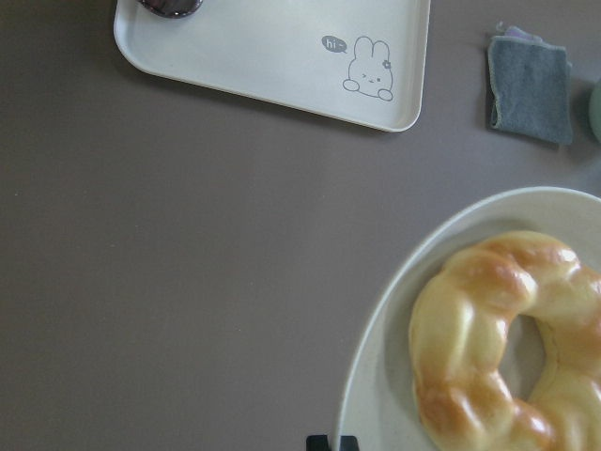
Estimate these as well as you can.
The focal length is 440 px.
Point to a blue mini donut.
I can't spot any blue mini donut.

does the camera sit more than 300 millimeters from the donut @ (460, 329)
No.

